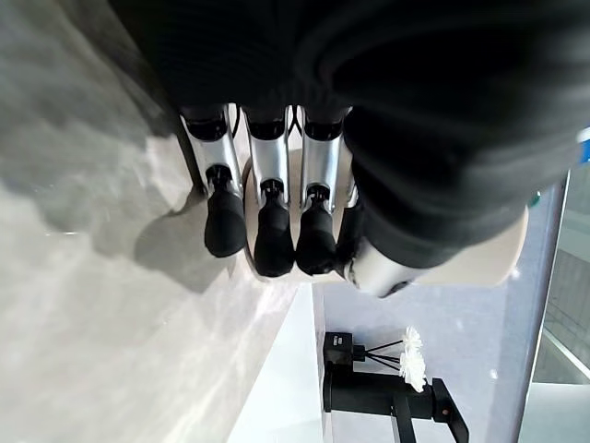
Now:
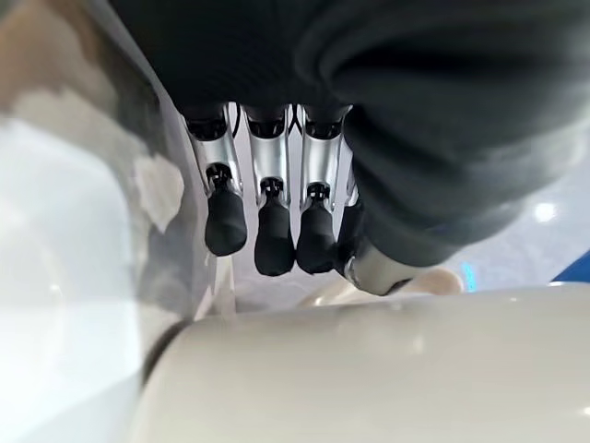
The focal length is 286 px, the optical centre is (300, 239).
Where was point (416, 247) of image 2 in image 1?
on the gripper
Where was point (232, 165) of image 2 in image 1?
on the gripper
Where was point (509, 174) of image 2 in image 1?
on the gripper
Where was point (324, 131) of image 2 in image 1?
on the gripper
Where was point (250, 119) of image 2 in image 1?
on the gripper
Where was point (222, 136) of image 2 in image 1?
on the gripper
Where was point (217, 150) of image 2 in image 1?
on the gripper
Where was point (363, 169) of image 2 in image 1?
on the gripper
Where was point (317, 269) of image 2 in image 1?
on the gripper
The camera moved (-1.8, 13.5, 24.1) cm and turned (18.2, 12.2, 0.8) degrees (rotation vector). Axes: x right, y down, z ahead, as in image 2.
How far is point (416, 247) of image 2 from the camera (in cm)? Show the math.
Match in image 1: it moves with the camera, so can't triangulate
Estimated depth ≈ 7.2 cm
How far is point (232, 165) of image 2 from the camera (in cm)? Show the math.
Match in image 1: it moves with the camera, so can't triangulate
Estimated depth ≈ 12.7 cm
